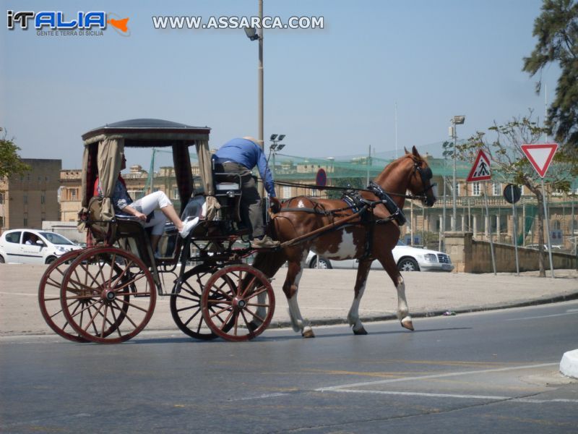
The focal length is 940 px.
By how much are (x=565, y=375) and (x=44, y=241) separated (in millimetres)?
32849

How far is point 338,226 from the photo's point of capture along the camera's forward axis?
42.0ft

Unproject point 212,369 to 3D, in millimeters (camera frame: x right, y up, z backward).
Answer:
(-701, -1392, -8602)

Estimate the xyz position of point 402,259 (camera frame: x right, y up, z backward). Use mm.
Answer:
(3832, -1432, -32000)

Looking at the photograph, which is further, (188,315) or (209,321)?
(188,315)

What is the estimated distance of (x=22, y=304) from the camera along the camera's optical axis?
50.6 ft

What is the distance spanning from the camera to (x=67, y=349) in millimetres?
10414

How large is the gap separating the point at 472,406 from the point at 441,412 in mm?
321

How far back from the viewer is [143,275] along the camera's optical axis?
36.4 feet

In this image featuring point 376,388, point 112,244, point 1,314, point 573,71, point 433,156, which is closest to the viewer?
point 376,388

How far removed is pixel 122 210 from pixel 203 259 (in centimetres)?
125

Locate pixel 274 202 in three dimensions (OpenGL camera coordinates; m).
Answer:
(-0.19, 0.19, -12.46)

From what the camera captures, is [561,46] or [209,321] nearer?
[209,321]

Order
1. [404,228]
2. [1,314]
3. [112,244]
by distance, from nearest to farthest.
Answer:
[112,244] < [1,314] < [404,228]

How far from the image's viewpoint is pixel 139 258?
11.1 meters

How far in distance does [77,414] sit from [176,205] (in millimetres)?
9243

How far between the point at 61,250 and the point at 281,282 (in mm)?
19335

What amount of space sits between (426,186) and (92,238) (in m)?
5.25

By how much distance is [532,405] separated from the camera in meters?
6.68

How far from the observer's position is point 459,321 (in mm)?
15227

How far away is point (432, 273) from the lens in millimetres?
26219

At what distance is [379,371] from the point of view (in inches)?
340

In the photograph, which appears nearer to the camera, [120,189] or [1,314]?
[120,189]
